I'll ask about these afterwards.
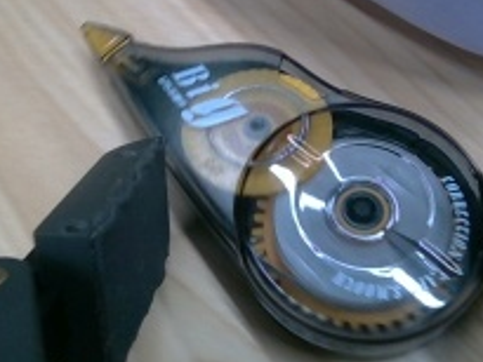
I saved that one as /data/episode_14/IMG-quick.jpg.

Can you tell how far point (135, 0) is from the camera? ~5.6 in.
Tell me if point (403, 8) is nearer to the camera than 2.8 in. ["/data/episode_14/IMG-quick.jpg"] No.
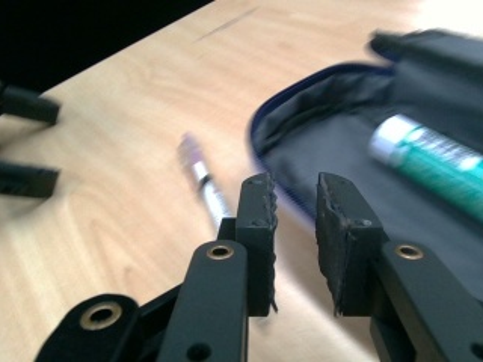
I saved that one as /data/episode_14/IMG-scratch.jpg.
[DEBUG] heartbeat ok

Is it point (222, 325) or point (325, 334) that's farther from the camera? Point (325, 334).
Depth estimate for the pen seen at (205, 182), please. ~8.2 in.
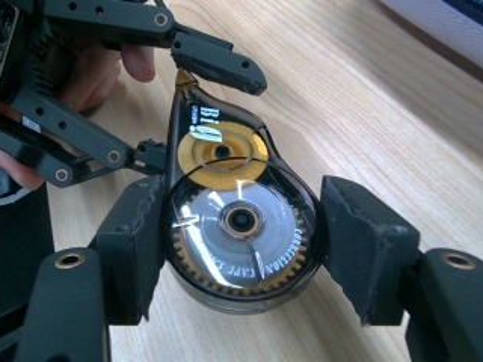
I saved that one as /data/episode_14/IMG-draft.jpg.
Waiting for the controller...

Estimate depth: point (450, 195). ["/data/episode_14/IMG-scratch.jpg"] ~5.7 in.
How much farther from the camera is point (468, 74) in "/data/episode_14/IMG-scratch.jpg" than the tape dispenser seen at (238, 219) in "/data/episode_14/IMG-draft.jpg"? 3.0 in.
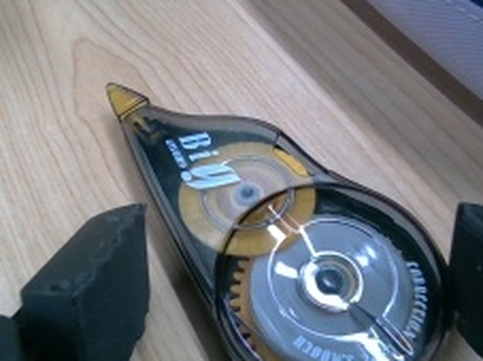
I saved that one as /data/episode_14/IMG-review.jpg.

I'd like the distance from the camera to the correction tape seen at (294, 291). ~3.6 in.
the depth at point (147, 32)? ~6.2 in.
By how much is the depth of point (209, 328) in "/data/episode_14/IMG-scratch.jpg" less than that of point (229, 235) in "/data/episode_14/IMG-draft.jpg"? 1.2 in.
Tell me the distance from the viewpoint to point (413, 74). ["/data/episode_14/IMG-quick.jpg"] ~4.9 in.
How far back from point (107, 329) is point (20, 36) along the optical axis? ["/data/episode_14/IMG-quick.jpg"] ~2.8 in.
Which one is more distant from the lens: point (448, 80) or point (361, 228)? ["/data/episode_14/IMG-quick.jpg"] Point (448, 80).
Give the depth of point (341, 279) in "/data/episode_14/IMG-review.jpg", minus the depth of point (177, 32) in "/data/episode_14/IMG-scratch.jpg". -11.6 in.
